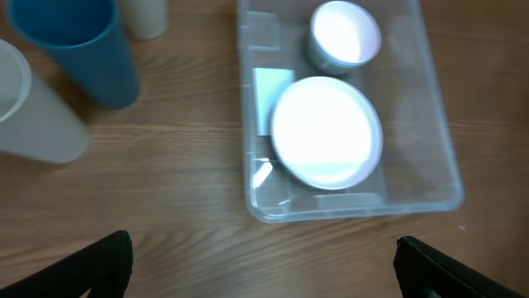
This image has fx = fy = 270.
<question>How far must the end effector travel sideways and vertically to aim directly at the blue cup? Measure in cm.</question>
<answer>left: 23.2 centimeters / up: 6.3 centimeters</answer>
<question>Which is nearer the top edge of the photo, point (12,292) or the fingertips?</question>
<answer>the fingertips</answer>
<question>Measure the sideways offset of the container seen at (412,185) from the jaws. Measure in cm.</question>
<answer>right: 22.5 centimeters</answer>
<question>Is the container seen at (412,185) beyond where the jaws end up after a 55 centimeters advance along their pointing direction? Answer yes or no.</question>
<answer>no</answer>
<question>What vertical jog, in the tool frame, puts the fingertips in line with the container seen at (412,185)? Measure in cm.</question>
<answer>down: 15.6 centimeters</answer>
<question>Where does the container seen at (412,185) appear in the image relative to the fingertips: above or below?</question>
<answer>above</answer>
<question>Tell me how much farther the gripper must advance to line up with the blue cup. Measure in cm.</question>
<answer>around 27.9 centimeters</answer>
